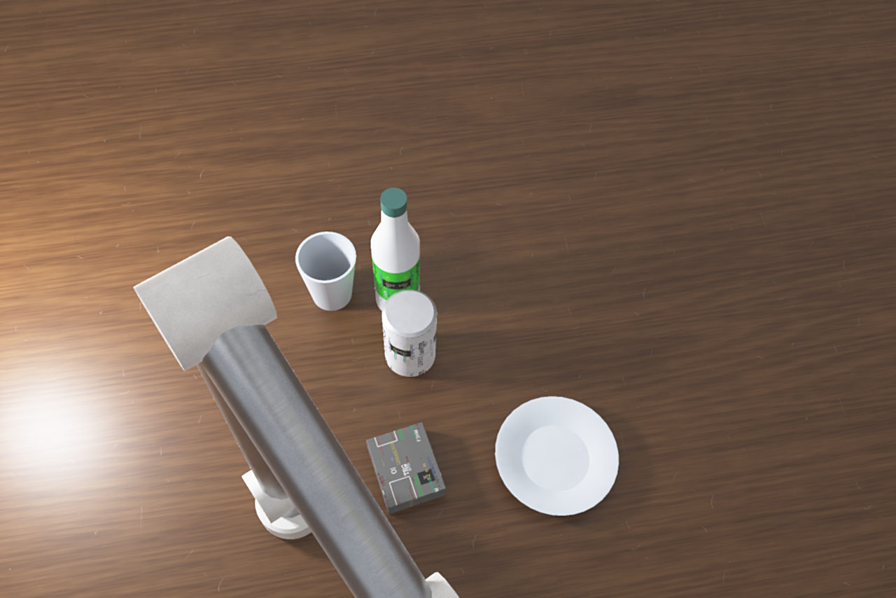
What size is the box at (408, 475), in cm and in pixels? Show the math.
Real size ≈ 9.3 cm
Edges: (394, 431), (418, 503)
Size in pixels = √((418 - 394)² + (503 - 431)²) = 76 px
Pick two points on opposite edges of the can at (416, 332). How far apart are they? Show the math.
Real size ≈ 6.2 cm
Edges: (383, 332), (435, 332)
Size in pixels = 435 - 383 = 52 px
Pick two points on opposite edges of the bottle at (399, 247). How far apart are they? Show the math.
Real size ≈ 5.8 cm
Edges: (372, 250), (419, 246)
Size in pixels = √((419 - 372)² + (250 - 246)²) = 47 px
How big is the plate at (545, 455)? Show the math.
Real size ≈ 15.1 cm
Edges: (495, 455), (617, 455)
Size in pixels = 617 - 495 = 122 px
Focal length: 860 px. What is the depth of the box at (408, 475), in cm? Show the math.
Depth = focal length · real size / size in pixels = 860 · 9.3 / 76 = 105.2 cm
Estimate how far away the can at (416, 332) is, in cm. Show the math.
Depth = focal length · real size / size in pixels = 860 · 6.2 / 52 = 102.5 cm
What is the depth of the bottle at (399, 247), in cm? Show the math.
Depth = focal length · real size / size in pixels = 860 · 5.8 / 47 = 106.1 cm
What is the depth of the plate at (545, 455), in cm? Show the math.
Depth = focal length · real size / size in pixels = 860 · 15.1 / 122 = 106.4 cm
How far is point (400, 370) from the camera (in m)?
1.11
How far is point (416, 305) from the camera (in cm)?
103.7
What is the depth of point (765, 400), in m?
1.12
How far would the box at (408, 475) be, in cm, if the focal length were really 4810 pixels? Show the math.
Depth = focal length · real size / size in pixels = 4810 · 9.3 / 76 = 588.6 cm
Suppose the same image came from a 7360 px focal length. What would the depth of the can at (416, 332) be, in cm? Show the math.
Depth = focal length · real size / size in pixels = 7360 · 6.2 / 52 = 877.5 cm
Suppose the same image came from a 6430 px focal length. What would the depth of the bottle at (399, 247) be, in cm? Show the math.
Depth = focal length · real size / size in pixels = 6430 · 5.8 / 47 = 793.5 cm
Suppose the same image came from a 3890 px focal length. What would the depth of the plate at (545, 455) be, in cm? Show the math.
Depth = focal length · real size / size in pixels = 3890 · 15.1 / 122 = 481.5 cm
